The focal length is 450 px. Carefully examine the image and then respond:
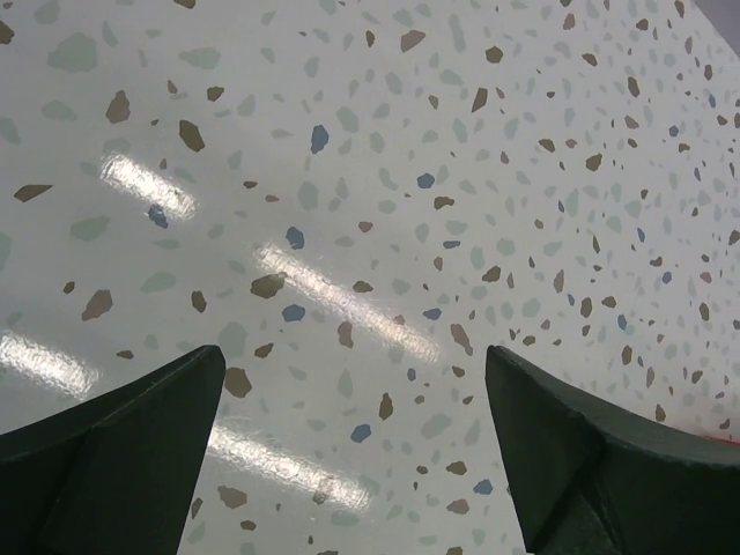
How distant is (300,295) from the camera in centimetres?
31.0

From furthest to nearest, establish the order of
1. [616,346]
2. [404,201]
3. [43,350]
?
[616,346], [404,201], [43,350]

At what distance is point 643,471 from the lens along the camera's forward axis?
0.207 ft

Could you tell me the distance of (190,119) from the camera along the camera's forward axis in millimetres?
285

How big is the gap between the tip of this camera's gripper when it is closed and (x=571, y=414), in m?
0.076

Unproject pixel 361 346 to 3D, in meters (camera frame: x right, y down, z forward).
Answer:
(-0.012, 0.047, 0.326)

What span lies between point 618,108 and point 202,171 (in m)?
0.396

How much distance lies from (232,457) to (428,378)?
0.150 meters

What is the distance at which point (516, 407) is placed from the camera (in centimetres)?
11.7

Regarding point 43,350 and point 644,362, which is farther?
point 644,362

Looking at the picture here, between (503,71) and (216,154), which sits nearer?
(216,154)

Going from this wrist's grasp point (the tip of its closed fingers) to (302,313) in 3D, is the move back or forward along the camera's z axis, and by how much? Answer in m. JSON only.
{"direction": "forward", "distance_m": 0.162}

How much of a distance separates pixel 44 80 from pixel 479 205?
303 millimetres

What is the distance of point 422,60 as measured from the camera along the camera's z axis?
0.355m

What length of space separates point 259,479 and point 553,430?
25.1 cm

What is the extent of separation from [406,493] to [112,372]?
0.219 m

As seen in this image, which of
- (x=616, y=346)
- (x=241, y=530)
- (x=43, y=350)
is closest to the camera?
(x=43, y=350)

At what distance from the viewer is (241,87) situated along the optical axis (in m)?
0.299

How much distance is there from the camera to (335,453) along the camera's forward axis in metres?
0.316

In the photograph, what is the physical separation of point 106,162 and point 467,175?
25.7 centimetres

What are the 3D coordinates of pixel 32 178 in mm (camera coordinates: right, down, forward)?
(-194, -58, 251)

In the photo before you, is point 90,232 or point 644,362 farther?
point 644,362

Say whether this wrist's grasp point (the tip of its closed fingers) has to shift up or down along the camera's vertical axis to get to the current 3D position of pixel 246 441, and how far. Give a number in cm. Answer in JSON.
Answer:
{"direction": "down", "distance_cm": 8.0}

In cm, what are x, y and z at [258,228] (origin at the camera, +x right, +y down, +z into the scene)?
(-7.9, -3.5, 30.0)

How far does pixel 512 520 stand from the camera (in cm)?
37.5

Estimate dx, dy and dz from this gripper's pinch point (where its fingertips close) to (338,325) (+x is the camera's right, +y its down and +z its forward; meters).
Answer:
(-0.020, 0.007, 0.172)

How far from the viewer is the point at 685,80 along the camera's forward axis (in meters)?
0.485
